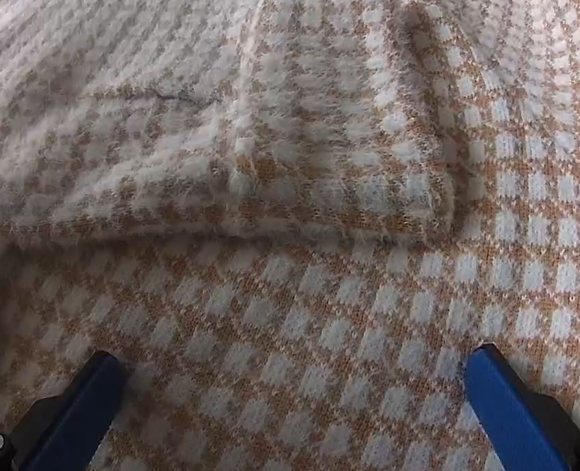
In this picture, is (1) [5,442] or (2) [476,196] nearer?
(1) [5,442]

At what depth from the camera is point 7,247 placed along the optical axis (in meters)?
0.118

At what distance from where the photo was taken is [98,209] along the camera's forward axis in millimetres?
119

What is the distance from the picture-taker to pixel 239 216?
0.391ft

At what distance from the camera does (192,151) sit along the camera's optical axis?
0.406 feet

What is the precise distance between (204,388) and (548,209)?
4.37 inches

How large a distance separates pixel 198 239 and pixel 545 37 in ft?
0.563

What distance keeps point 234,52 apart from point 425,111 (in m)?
0.079

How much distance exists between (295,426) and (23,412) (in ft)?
0.251

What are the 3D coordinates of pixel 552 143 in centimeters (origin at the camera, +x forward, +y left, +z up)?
(11.8, -8.6, 3.0)

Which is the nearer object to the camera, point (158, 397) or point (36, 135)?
point (158, 397)

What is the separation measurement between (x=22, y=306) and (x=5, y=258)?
19 mm

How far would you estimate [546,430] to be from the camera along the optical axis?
0.068 meters

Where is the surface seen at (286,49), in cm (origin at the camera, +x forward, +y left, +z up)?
(14.5, 0.1, 6.8)

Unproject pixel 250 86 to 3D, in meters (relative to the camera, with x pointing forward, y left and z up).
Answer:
(0.135, 0.013, 0.050)

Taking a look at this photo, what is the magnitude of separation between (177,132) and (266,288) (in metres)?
0.061

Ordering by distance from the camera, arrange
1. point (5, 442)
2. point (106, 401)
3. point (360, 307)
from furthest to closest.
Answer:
point (360, 307) → point (106, 401) → point (5, 442)

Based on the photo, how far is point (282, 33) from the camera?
0.149 meters

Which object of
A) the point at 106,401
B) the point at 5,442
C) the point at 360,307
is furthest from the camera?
the point at 360,307

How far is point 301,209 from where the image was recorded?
0.119 m

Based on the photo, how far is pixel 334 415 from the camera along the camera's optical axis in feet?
0.329

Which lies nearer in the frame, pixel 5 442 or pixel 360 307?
pixel 5 442

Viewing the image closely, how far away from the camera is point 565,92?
0.130 m
